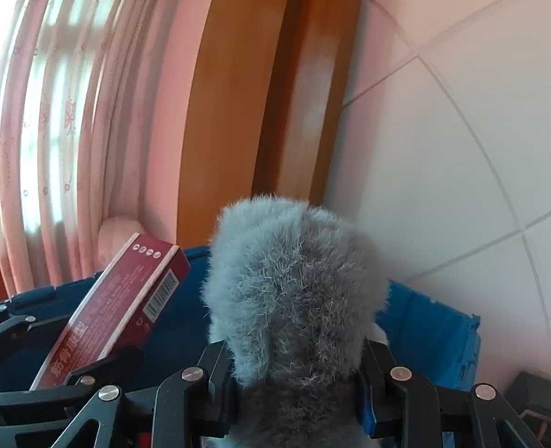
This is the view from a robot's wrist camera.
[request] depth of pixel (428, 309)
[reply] 381 mm
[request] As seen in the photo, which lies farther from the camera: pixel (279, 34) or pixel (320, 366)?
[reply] pixel (279, 34)
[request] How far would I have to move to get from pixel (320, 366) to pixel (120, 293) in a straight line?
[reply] 131 mm
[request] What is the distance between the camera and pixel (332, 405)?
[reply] 74 mm
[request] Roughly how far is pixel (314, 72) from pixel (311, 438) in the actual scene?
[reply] 581 mm
